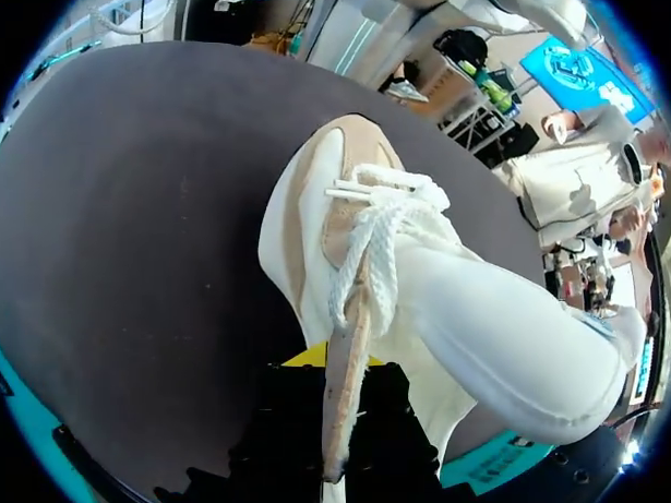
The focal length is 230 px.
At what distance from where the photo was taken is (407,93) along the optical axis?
113.8 cm

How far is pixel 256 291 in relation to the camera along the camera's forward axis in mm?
192

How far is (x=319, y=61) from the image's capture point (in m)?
0.557

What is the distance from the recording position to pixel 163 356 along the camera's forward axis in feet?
0.456

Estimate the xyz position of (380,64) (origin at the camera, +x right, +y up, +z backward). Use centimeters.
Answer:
(14.8, 61.6, -56.7)

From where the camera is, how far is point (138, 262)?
151 mm

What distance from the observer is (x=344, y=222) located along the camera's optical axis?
107 millimetres

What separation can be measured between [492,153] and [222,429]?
2.394 meters

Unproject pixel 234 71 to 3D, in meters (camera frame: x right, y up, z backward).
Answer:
(-0.162, 0.289, -0.259)

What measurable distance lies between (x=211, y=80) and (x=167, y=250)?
0.268 meters

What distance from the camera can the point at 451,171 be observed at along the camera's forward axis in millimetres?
388

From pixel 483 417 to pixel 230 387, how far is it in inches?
15.54

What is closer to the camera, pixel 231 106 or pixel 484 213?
pixel 231 106

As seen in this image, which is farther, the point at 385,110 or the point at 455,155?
the point at 455,155

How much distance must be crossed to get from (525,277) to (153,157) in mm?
729

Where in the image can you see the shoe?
(424, 302)

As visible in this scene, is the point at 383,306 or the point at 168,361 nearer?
the point at 383,306

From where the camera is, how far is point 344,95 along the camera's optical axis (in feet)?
1.089
